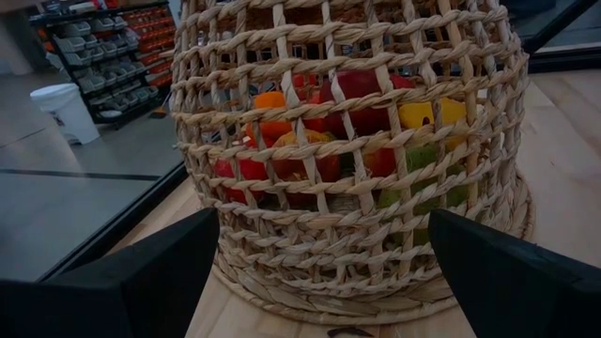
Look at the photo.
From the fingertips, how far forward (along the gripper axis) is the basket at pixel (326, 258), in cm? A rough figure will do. 8 cm
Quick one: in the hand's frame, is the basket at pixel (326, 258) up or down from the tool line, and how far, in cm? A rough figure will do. down: 7 cm
